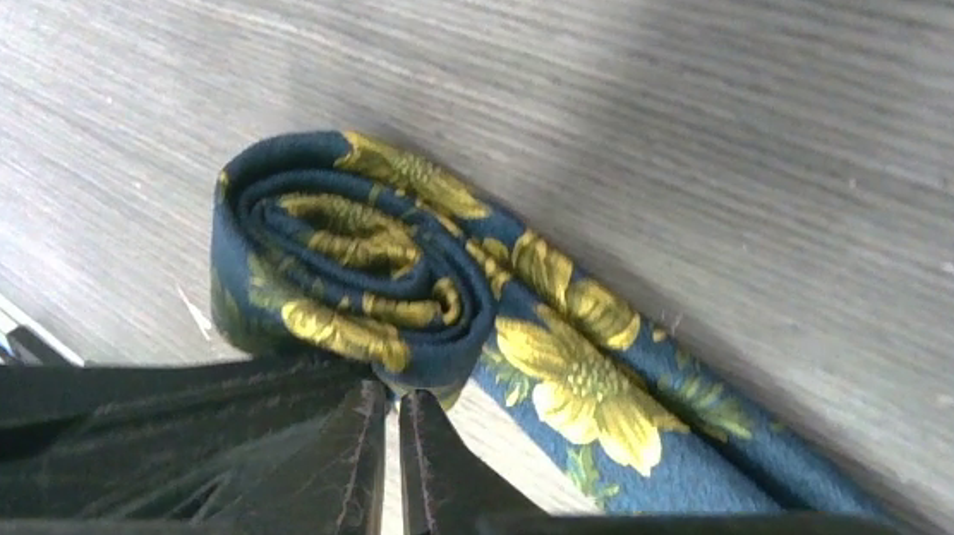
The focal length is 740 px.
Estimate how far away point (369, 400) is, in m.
0.13
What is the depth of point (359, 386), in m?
0.14
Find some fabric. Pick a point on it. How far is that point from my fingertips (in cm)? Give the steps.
Where the fingertips would meet: at (389, 404), depth ~ 14.9 cm
Fabric: at (374, 266), depth ~ 14.9 cm
Forward = object depth - fingertip depth = 14.9 - 14.9 = 0.0 cm
Right of the fingertips ~ -0.3 cm
Down from the fingertips ~ -2.8 cm
Total distance = sqrt(forward**2 + right**2 + down**2) = sqrt(0.0**2 + (-0.3)**2 + (-2.8)**2) = 2.8 cm
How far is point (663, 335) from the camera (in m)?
0.14
